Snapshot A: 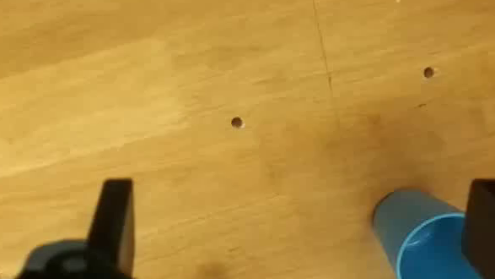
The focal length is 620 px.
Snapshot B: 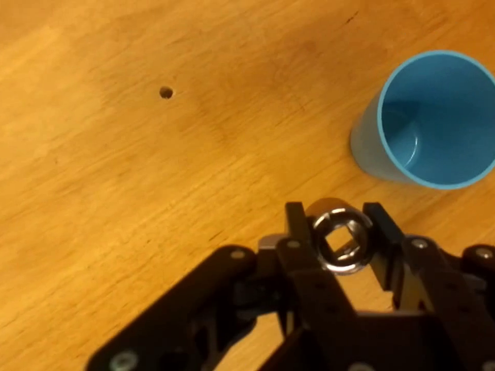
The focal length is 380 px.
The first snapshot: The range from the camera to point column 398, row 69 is 0.509 metres.
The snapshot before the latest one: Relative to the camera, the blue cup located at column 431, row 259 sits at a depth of 0.525 metres.
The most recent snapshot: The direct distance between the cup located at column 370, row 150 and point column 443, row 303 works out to 0.150 metres.
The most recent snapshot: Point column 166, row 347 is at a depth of 0.083 metres.
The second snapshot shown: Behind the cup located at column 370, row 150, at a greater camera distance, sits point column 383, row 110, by 0.056 metres.
